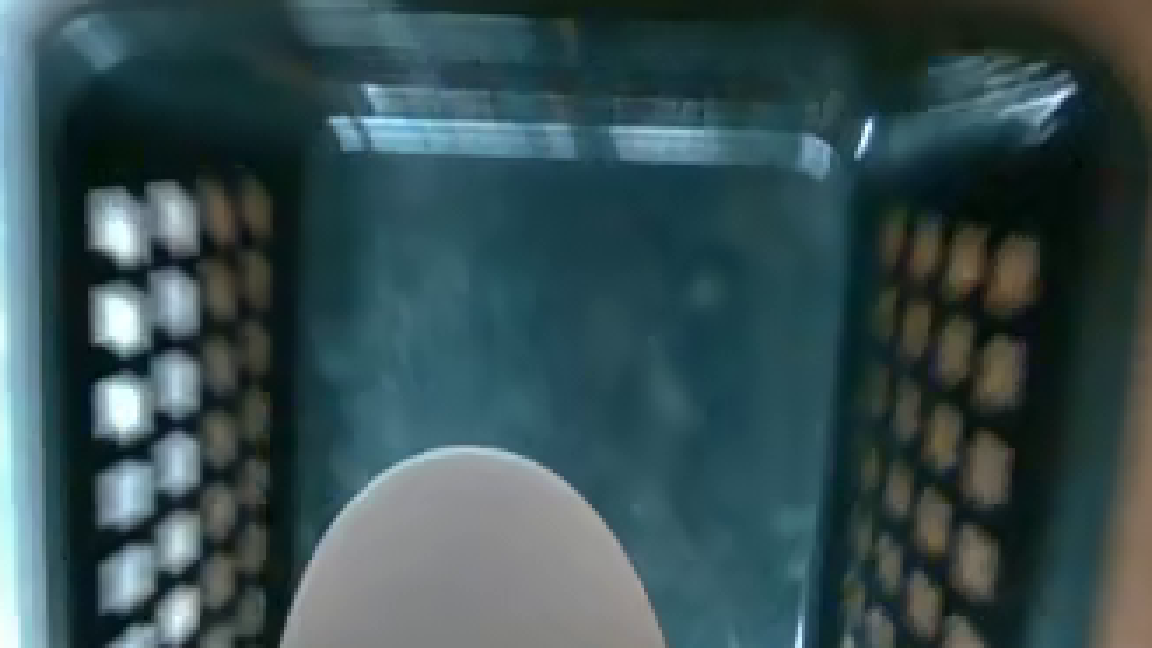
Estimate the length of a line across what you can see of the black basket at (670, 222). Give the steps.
Real size ≈ 12.1 cm
Edges: (40, 319), (1115, 470)
Size in pixels = sqrt((1115 - 40)^2 + (470 - 319)^2) = 1086 px
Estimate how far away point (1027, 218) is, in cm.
13.0
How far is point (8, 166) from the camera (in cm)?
21.8
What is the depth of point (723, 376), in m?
0.20
